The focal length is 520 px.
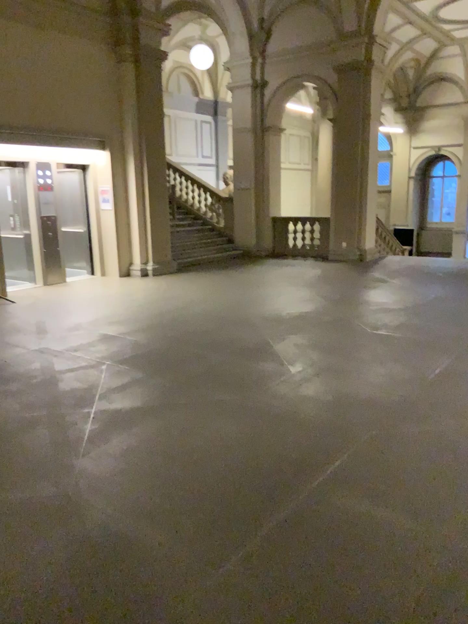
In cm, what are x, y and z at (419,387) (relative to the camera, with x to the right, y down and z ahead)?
(149, 66, 417)

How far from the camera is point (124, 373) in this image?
181 inches

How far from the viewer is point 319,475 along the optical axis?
2.90 metres

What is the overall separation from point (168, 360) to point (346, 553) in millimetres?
2946

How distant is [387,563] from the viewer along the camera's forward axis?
2193 millimetres

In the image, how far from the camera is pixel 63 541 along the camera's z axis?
2383mm

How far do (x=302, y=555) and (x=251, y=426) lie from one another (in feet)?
4.33

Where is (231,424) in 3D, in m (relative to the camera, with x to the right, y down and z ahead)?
(-0.01, 0.82, 3.58)

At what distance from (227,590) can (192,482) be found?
0.84 meters

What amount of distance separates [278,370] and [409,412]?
4.15ft

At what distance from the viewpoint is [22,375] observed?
4574 mm

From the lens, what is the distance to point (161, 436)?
11.2 feet

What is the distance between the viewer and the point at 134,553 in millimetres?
2295

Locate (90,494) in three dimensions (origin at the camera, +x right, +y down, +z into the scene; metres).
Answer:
(-0.76, 1.00, 2.75)

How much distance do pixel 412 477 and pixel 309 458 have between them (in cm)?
58

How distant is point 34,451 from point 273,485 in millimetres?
1512

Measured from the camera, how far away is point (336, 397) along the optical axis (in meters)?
4.01

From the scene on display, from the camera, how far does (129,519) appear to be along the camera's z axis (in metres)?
2.54
